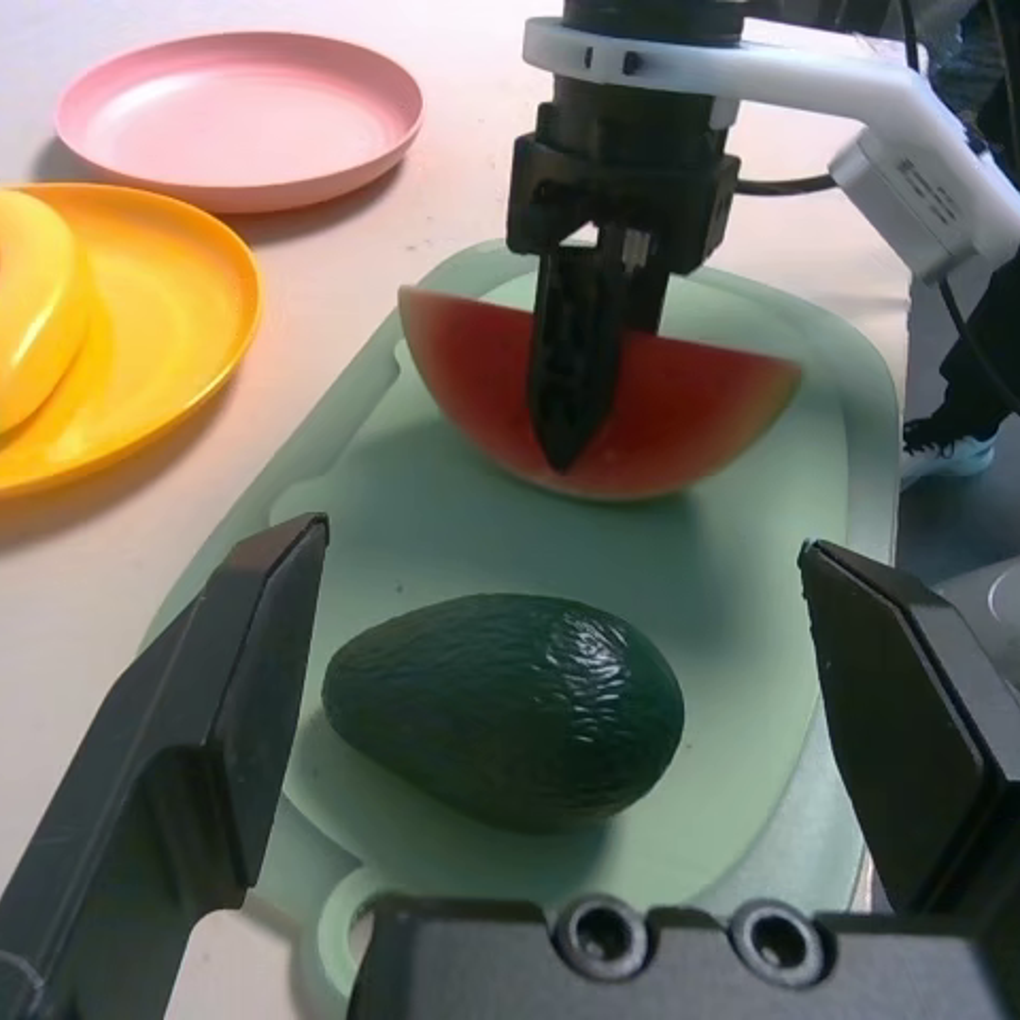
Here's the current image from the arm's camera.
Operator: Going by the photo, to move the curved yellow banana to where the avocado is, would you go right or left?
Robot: right
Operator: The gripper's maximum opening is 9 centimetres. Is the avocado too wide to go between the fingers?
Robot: No
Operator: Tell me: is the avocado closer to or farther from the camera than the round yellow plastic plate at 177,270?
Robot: closer
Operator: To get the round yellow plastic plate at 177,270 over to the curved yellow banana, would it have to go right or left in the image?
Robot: left
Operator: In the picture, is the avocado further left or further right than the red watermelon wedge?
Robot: left
